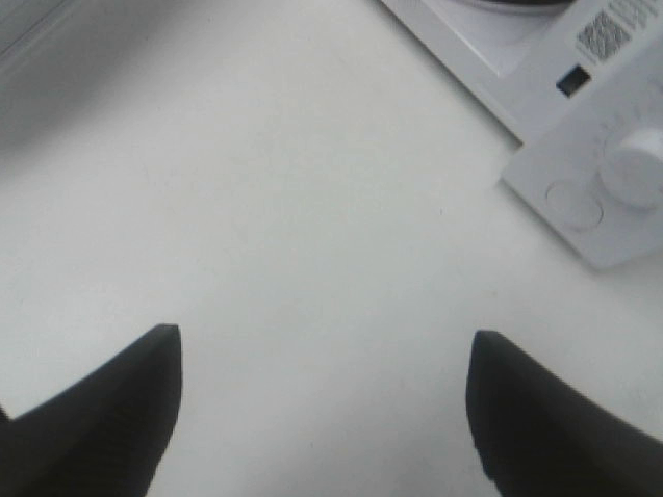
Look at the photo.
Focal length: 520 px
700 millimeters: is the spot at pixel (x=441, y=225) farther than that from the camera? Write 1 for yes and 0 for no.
0
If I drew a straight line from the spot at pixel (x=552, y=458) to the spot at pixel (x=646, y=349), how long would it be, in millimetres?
310 millimeters
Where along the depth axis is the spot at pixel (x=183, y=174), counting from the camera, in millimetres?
318 millimeters
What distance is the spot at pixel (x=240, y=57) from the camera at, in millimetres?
354 millimeters
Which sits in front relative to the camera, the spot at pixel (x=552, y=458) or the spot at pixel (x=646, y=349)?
the spot at pixel (x=552, y=458)
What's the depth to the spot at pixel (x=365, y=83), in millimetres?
368 millimeters
